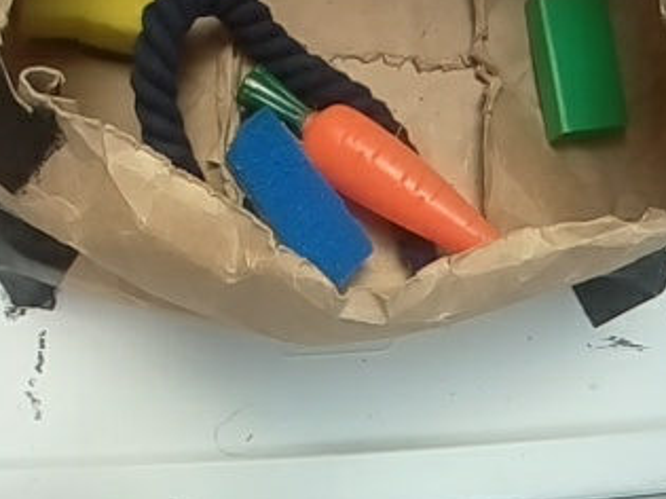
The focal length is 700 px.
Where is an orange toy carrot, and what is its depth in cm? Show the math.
Location: (358, 157)
Endpoints: (345, 195), (389, 133)
Span in pixels = sqrt((389 - 345)^2 + (195 - 133)^2) = 76 px
Real span: about 2.8 cm
Distance from the camera = focal length * real span / span in pixels = 700 * 2.8 / 76 = 25.8 cm
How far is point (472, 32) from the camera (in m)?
0.291
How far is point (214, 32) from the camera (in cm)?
28.7
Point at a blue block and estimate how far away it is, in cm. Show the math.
Location: (297, 204)
Endpoints: (241, 128), (352, 278)
Span in pixels = sqrt((352 - 241)^2 + (278 - 128)^2) = 187 px
Real span: about 7.0 cm
Distance from the camera = focal length * real span / span in pixels = 700 * 7.0 / 187 = 26.2 cm
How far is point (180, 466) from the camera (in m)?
0.285
